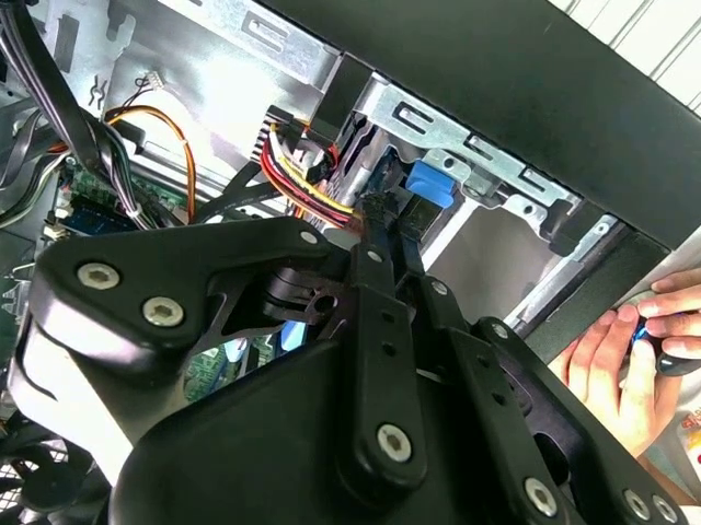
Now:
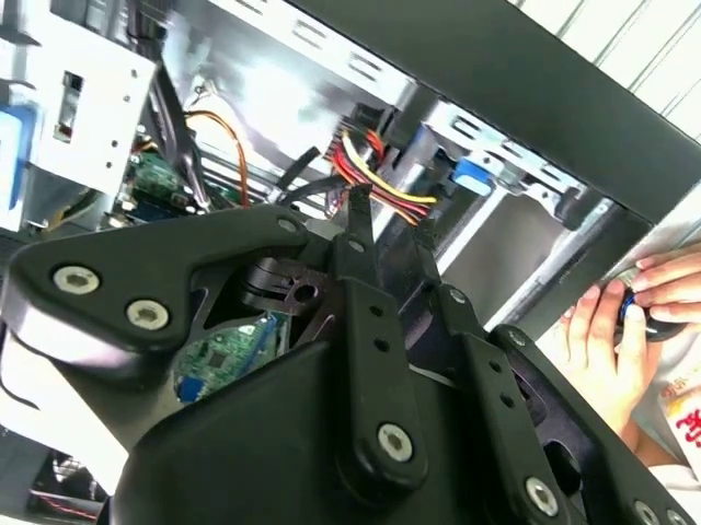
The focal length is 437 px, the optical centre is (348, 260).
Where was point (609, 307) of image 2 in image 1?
[618, 336]
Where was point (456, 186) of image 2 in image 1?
[411, 195]
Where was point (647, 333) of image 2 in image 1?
[662, 366]
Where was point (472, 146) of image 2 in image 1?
[427, 143]
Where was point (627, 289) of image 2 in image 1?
[640, 316]
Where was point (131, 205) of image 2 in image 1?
[66, 212]
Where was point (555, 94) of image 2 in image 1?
[534, 72]
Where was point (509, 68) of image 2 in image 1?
[468, 34]
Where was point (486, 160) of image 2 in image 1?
[448, 162]
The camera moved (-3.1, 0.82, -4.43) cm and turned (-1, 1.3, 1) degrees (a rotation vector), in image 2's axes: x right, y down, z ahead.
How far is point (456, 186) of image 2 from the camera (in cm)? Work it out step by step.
Match in image 1: (411, 195)
Lens distortion: small
Corrected for the turn = (411, 195) rotated by (1, -1.3, -1) degrees = (400, 186)
Parallax in x = 400 - 456 = -56 px
Pixels from centre = 400 - 348 = 52 px
Depth = (focal length × move right - pixels from centre × move ahead) / parallax = (437 × (-3.1) - 52 × (-4.43)) / (-56) = (-1354.7 - (-230.36)) / (-56) = -1124.34 / (-56) = 20.1 cm
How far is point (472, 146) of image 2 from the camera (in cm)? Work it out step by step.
Match in image 1: (427, 143)
Lens distortion: small
Corrected for the turn = (427, 143) rotated by (1, -1.3, -1) degrees = (415, 134)
Parallax in x = 415 - 472 = -57 px
Pixels from centre = 415 - 348 = 67 px
Depth = (focal length × move right - pixels from centre × move ahead) / parallax = (437 × (-3.1) - 67 × (-4.43)) / (-57) = (-1354.7 - (-296.81)) / (-57) = -1057.89 / (-57) = 18.6 cm
